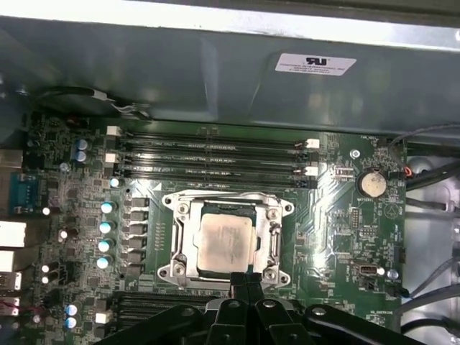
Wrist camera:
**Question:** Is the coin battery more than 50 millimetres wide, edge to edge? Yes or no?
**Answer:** no

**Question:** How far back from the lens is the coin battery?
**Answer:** About 222 millimetres from the camera.

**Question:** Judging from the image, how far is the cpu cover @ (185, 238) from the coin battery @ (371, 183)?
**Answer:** Roughly 150 millimetres.

